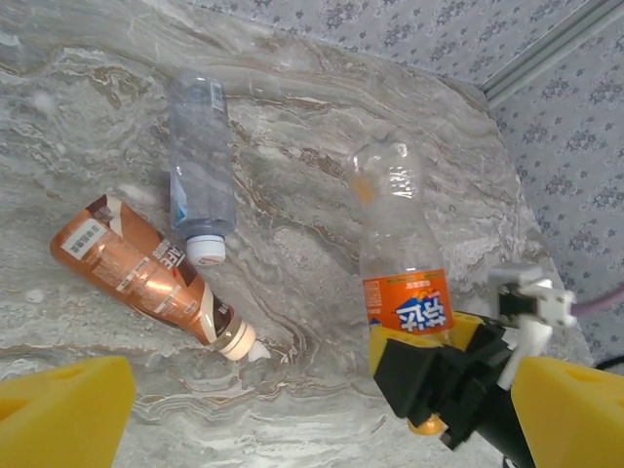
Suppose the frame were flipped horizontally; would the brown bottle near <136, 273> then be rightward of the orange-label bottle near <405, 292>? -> Yes
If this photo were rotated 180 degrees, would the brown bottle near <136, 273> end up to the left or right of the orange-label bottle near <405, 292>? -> Right
